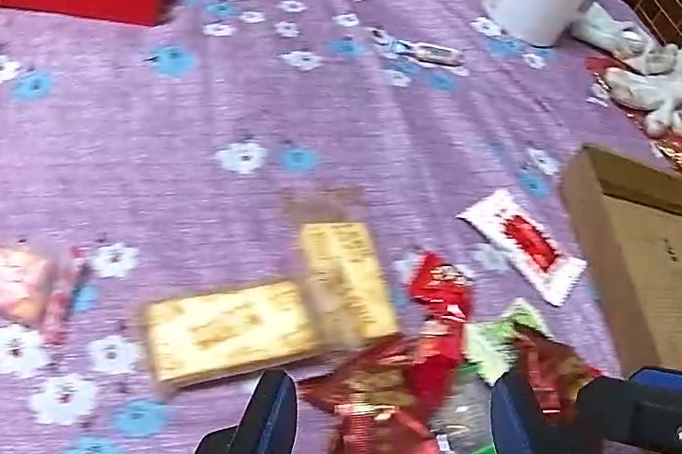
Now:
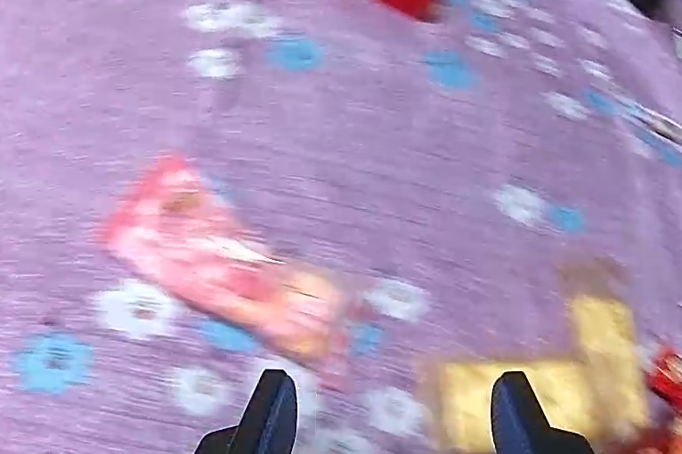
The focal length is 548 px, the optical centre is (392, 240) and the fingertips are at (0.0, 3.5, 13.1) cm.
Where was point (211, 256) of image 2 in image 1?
out of view
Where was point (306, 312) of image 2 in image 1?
[16, 281]
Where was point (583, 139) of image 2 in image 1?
[322, 85]
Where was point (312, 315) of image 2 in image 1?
[22, 282]
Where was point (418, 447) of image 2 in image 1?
[135, 382]
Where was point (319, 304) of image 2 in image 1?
[25, 272]
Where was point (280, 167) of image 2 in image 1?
[17, 178]
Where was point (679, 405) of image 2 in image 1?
[439, 308]
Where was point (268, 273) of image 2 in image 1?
out of view
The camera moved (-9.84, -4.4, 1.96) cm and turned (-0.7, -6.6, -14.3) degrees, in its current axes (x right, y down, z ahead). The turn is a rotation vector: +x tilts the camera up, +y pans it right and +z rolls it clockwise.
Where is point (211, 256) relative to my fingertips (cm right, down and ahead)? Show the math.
Same point in image 1: out of view, so can't triangulate
Depth by eye ≈ 17.0 cm
Right of the camera ≈ -5.9 cm
Down from the camera ≈ 0.5 cm
From the fingertips = (right, down, depth) - fingertips = (-5.9, 0.5, 17.0) - (0.0, 3.5, 13.1) = (-5.9, -3.0, 3.9) cm
Is that point where the fingertips would close? no
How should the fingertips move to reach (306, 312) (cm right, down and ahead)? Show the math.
Same point in image 1: (16, 281)
Lens distortion: too large to triangulate
Depth by eye ≈ 17.5 cm
Right of the camera = (x - centre x) · depth / focal length = (306 - 392) · 17.5 / 548 = -2.7 cm
Down from the camera = (y - centre y) · depth / focal length = (312 - 240) · 17.5 / 548 = 2.3 cm
From the fingertips = (right, down, depth) - fingertips = (-2.7, 2.3, 17.5) - (0.0, 3.5, 13.1) = (-2.7, -1.2, 4.4) cm
Is that point where the fingertips would close? no
